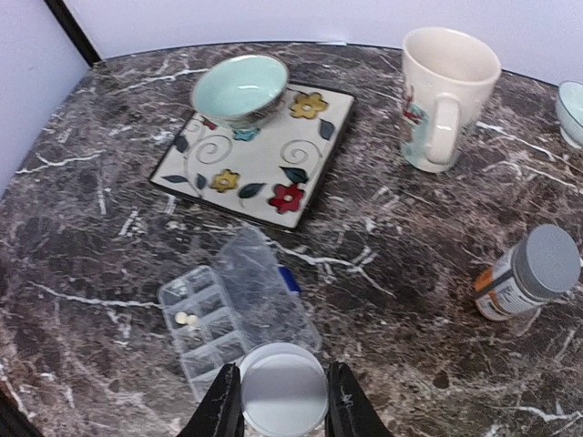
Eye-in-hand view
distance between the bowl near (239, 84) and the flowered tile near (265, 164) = 121 mm
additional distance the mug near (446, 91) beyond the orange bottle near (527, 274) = 50 mm
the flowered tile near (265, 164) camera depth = 359 mm
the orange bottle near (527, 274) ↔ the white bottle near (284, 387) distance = 184 mm
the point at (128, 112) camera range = 485 mm
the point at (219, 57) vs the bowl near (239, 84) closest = the bowl near (239, 84)
